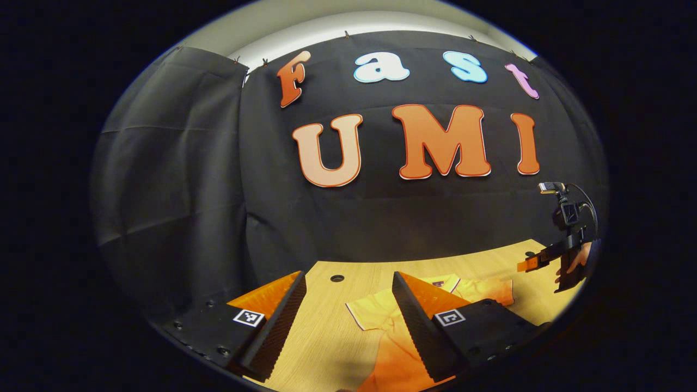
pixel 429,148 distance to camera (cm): 58
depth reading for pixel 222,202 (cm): 58
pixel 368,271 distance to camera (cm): 68
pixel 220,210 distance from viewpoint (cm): 56
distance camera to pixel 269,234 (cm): 73
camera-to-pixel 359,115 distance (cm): 62
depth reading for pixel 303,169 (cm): 73
